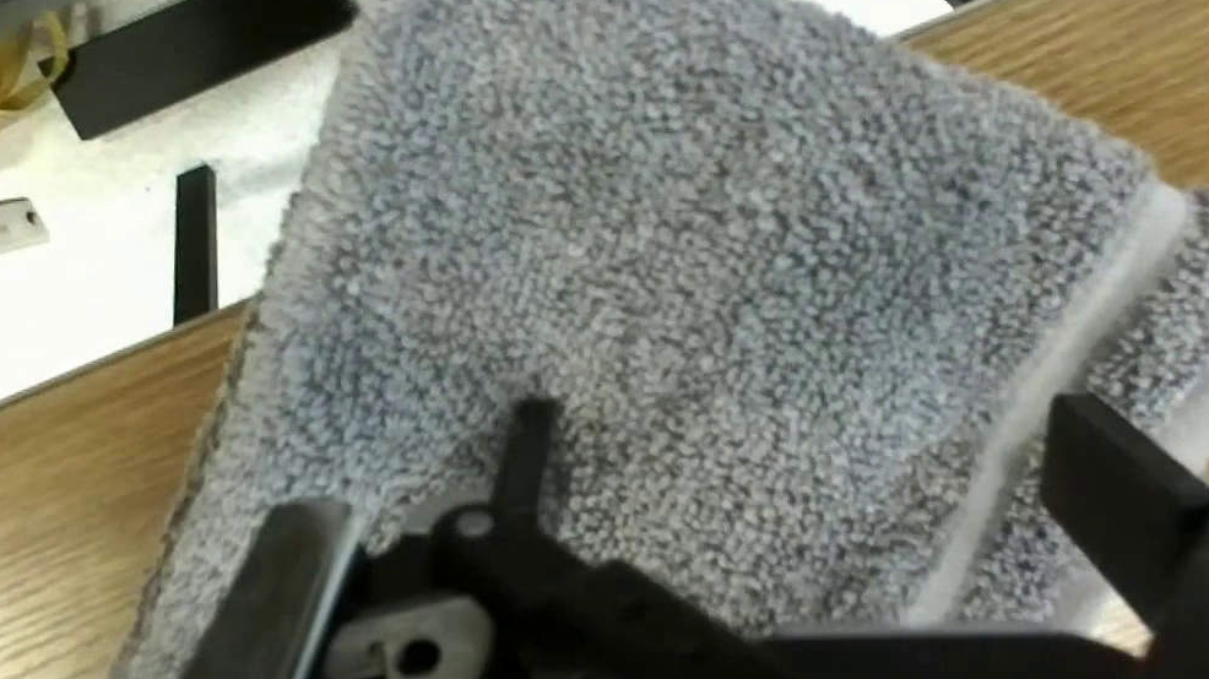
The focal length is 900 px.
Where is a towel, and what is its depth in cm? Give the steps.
Position in the image: (668, 210)
Edges: (254, 303), (1062, 585)
Size in pixels = √((1062 - 254)² + (585 - 303)²) = 856 px
Physical size ≈ 15.2 cm
Depth = focal length · physical size / size in pixels = 900 · 15.2 / 856 = 16.0 cm
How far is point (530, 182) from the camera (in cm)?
14.9
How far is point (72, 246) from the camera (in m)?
0.874
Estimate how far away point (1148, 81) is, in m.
0.177
